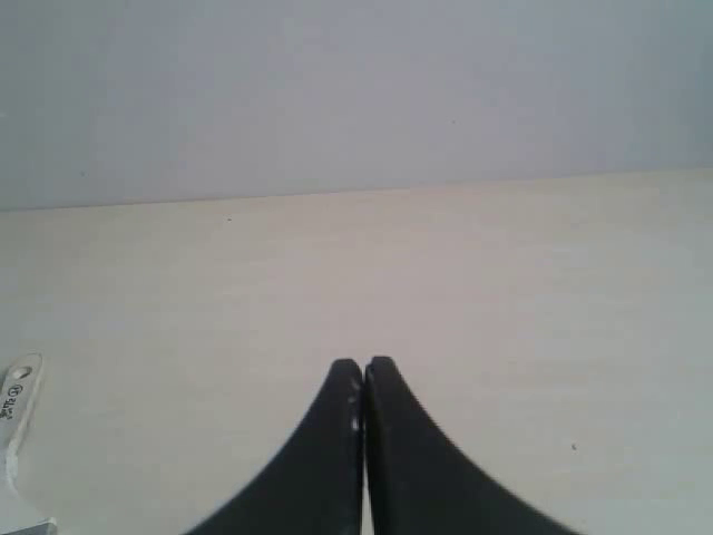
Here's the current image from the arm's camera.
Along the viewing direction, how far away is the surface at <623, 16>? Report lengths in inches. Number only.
23.2
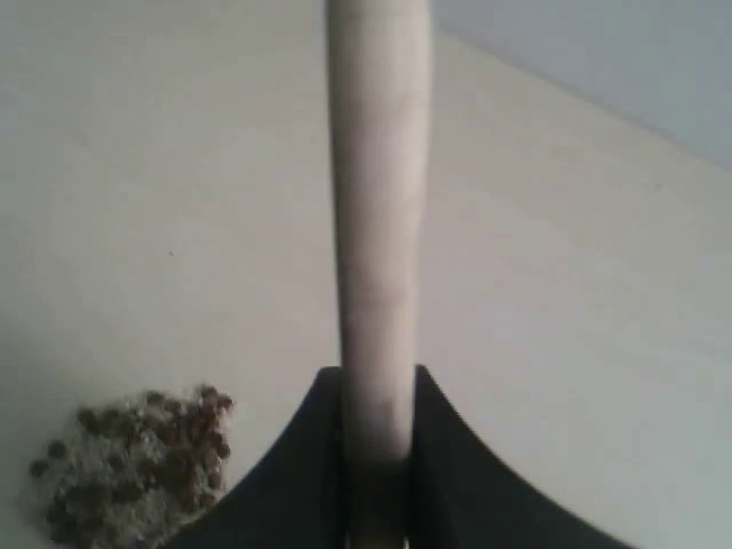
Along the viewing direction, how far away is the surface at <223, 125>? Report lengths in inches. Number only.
16.5
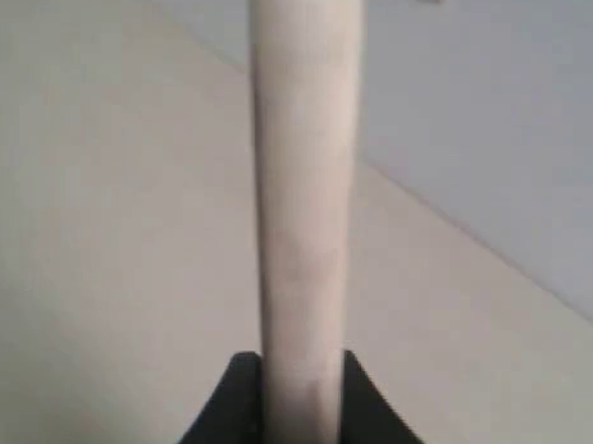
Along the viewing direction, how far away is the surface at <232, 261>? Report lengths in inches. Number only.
14.5
